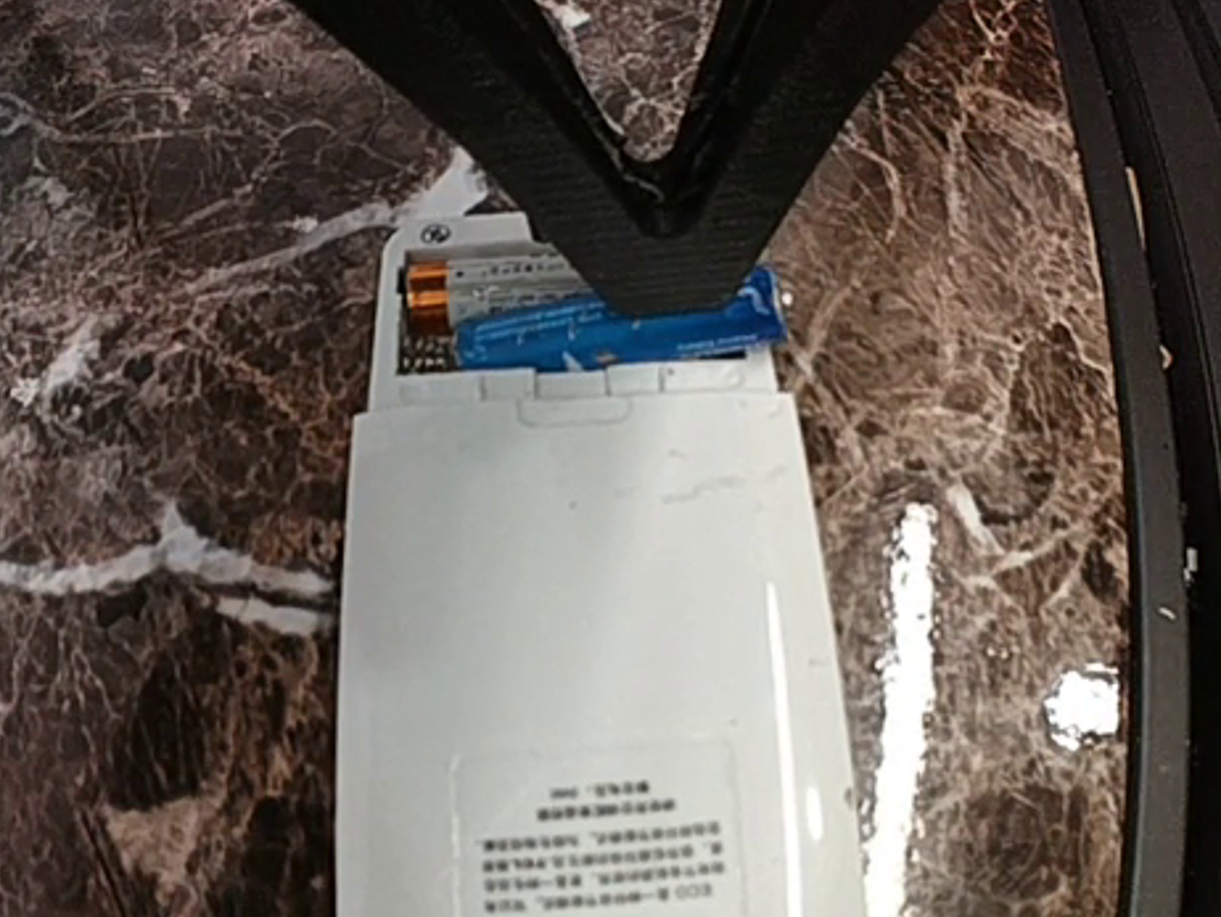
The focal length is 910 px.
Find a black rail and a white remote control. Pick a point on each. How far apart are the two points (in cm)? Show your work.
Black rail: pixel (1174, 577), depth ≈ 11.5 cm
White remote control: pixel (569, 680), depth ≈ 9.3 cm
Offset in the image plane ≈ 8.8 cm
Depth offset = 11.5 - 9.3 = 2.2 cm
Straight-line distance = sqrt(offset in the image plane^2 + depth offset^2) = sqrt(8.8^2 + 2.2^2) = 9.1 cm
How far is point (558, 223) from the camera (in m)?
0.088
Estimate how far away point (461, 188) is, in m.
0.141
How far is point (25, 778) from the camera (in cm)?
10.7
